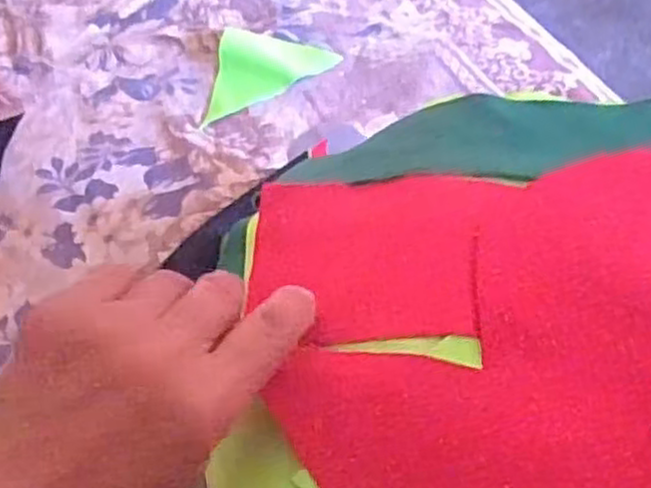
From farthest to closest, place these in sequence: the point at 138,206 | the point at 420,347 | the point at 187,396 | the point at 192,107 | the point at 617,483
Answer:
the point at 192,107
the point at 138,206
the point at 420,347
the point at 617,483
the point at 187,396

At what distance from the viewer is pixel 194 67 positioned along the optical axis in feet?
2.995

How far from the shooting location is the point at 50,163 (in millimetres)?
800

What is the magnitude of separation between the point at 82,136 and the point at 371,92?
329mm

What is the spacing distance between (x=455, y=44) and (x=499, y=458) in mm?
731

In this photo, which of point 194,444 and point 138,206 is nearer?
point 194,444

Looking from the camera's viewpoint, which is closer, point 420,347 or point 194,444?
point 194,444

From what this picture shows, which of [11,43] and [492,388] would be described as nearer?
[492,388]

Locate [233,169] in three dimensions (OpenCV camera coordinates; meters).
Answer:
(-0.097, -0.079, 0.803)

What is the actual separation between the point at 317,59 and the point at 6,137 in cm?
37.0

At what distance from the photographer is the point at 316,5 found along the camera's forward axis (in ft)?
3.247

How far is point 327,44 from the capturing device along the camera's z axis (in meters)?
0.941

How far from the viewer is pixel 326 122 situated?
855 mm

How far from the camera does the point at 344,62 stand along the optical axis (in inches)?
36.35

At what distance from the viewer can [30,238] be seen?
2.444 ft

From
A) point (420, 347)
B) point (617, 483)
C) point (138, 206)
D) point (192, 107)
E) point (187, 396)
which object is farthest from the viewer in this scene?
point (192, 107)

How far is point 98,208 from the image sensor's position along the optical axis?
2.529 feet

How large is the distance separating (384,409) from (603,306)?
0.094 metres

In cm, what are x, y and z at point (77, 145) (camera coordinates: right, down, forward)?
(-26.9, -10.7, 82.0)

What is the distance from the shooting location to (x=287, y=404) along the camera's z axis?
27.7cm

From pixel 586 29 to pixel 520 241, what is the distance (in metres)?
1.778

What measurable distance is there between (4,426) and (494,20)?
87.5 cm

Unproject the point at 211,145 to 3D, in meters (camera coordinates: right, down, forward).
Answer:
(-0.124, -0.107, 0.825)
